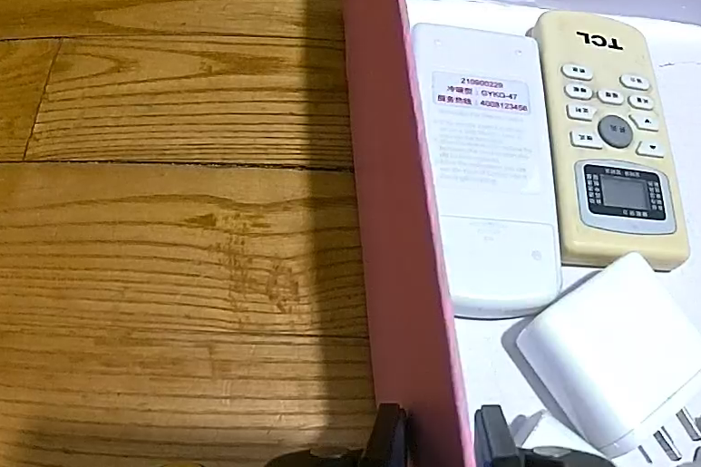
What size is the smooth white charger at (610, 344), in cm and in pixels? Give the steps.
Actual span ≈ 5.5 cm
Opposite edges: (571, 290), (667, 422)
Span in pixels = √((667 - 571)² + (422 - 290)²) = 163 px
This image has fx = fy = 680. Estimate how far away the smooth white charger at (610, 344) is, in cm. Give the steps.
Depth = focal length × actual span / span in pixels = 680 × 5.5 / 163 = 22.9 cm
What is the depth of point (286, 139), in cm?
26.4
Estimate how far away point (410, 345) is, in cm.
15.1
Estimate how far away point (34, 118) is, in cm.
24.7
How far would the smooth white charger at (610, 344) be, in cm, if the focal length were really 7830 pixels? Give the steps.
Depth = focal length × actual span / span in pixels = 7830 × 5.5 / 163 = 264.2 cm
